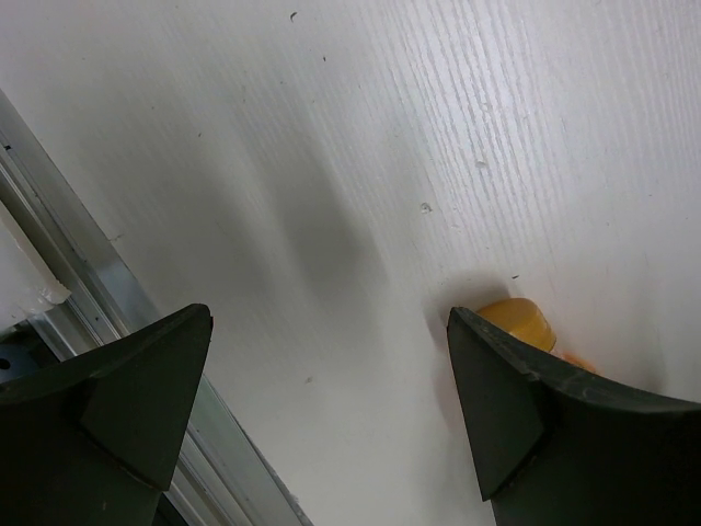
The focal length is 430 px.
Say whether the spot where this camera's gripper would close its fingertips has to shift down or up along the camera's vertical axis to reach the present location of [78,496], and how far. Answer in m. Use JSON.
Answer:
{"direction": "down", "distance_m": 0.026}

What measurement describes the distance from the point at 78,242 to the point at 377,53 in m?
0.154

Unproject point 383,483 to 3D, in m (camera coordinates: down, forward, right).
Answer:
(0.127, 0.252, 0.025)

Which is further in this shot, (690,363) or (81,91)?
(690,363)

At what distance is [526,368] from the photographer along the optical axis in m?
0.089

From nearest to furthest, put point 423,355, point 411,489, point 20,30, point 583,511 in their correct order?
point 583,511 < point 20,30 < point 423,355 < point 411,489

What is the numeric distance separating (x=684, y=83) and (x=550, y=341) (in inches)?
4.70

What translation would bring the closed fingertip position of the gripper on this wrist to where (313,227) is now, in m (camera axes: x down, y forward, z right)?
(-0.034, 0.042, -0.007)

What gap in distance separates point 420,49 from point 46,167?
0.162m

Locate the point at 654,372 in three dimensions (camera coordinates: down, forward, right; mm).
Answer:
(57, 230, 169)

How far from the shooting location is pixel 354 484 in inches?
9.88

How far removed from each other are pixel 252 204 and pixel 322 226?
1.26 inches

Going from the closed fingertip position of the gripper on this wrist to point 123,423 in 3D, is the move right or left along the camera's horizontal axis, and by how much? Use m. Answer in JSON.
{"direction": "left", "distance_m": 0.043}

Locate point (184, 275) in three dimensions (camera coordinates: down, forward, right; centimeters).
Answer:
(0.4, 19.7, -7.2)

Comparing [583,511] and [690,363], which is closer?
[583,511]

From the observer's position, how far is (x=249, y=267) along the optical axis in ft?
0.647

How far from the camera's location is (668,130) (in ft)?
0.599

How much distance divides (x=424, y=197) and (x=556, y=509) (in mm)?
135

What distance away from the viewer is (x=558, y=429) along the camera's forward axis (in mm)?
72

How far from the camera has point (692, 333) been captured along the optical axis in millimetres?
222

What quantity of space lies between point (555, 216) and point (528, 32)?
0.078 metres

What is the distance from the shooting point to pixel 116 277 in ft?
0.654

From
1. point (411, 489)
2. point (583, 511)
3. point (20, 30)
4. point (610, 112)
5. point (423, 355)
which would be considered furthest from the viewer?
point (411, 489)

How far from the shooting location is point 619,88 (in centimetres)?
17.5

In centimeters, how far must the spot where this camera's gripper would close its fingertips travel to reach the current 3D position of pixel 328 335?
6.5

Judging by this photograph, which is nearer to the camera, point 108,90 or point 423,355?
point 108,90

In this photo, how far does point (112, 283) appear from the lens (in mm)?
201
